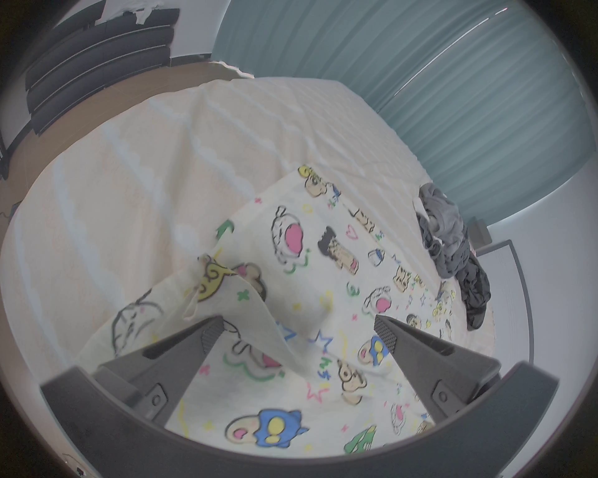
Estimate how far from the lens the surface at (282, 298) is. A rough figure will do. ~12 centimeters
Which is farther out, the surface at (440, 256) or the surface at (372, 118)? the surface at (372, 118)
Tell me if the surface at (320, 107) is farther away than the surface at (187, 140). yes
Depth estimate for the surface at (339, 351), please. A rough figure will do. ~13 centimeters
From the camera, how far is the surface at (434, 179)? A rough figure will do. ~116 centimeters
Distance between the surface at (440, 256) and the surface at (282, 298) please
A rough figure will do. ~45 centimeters
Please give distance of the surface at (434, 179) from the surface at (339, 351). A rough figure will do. ~172 centimeters
